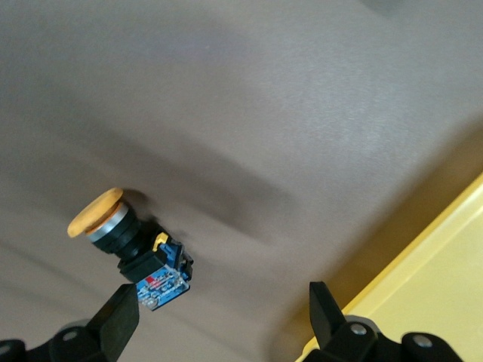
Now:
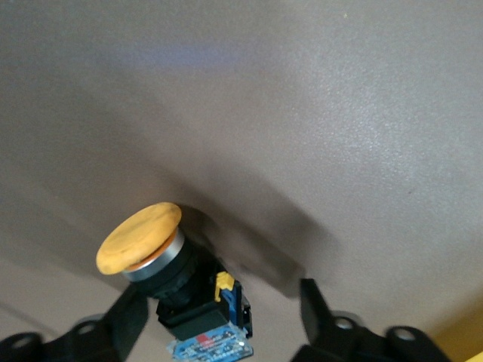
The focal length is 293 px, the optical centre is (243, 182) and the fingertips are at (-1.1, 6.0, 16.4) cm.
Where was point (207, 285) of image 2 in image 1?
[149, 242]
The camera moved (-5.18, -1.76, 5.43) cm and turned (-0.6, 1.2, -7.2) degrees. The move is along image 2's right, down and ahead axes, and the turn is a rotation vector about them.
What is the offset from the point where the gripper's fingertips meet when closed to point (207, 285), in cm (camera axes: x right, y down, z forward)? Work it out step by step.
Same point in image 1: (149, 242)
Lens distortion: small
With the camera's turn undone = (149, 242) rotated by (0.6, -1.2, 7.2) degrees = (136, 227)
Disparity in x = 136 - 207 = -71 px
Pixels from centre = 136 - 243 = -107 px
Depth = (focal length * move right - pixels from centre * move ahead) / disparity = (293 * (-5.18) - (-107) * 5.43) / (-71) = (-1517.74 - (-581.01)) / (-71) = -936.73 / (-71) = 13.2 cm
Right of the camera = (x - centre x) * depth / focal length = (207 - 243) * 13.2 / 293 = -1.6 cm
Down from the camera = (y - centre y) * depth / focal length = (285 - 182) * 13.2 / 293 = 4.6 cm
Offset = (right, down, depth) - fingertips = (-1.6, 4.6, 13.2) - (-1.1, 6.0, 16.4) = (-0.5, -1.4, -3.2) cm
Between the fingers? maybe
